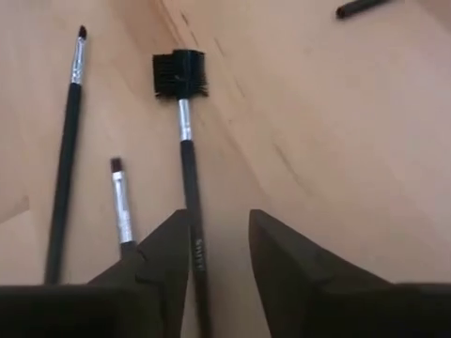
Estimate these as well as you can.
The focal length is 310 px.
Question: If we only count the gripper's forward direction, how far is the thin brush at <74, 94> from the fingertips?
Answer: Approx. 5.9 centimetres.

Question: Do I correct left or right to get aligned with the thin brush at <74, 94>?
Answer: Left.

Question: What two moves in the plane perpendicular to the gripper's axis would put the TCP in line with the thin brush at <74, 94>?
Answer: Left by 6.9 centimetres, up by 3.8 centimetres.

